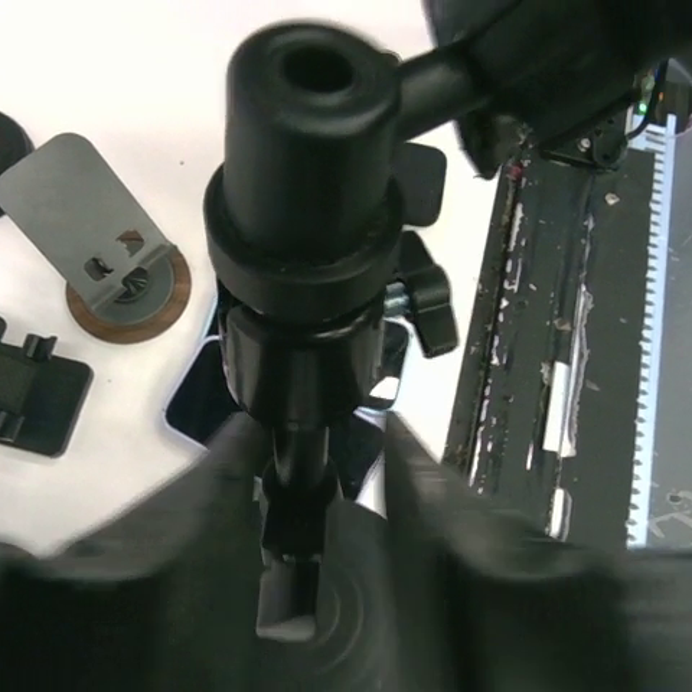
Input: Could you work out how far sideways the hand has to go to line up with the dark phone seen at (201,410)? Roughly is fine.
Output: Should be 8 cm left.
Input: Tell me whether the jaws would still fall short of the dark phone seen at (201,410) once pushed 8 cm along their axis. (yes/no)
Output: yes
